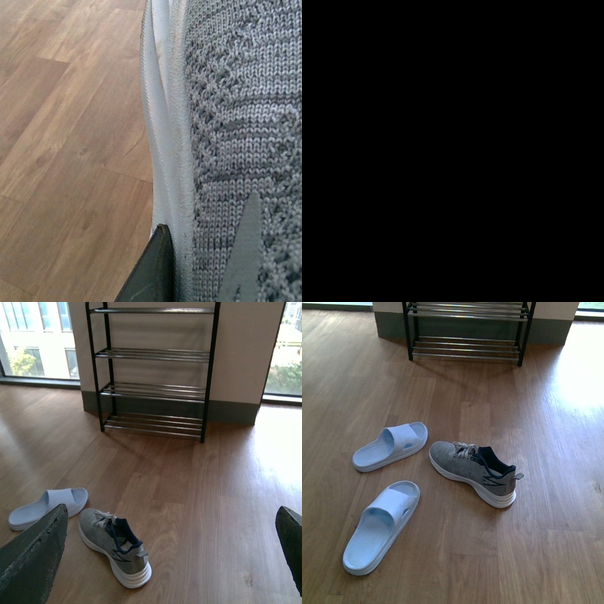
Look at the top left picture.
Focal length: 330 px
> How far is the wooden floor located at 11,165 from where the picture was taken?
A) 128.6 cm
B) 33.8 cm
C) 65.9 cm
C) 65.9 cm
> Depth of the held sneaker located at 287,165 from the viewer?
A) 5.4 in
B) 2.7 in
B) 2.7 in
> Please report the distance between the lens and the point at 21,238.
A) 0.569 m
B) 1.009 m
A) 0.569 m
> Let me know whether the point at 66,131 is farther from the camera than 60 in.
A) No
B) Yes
A) No
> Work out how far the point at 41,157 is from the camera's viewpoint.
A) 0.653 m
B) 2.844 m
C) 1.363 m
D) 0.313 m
A) 0.653 m
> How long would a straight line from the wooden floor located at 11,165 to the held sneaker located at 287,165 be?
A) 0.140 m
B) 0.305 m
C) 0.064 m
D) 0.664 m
D) 0.664 m
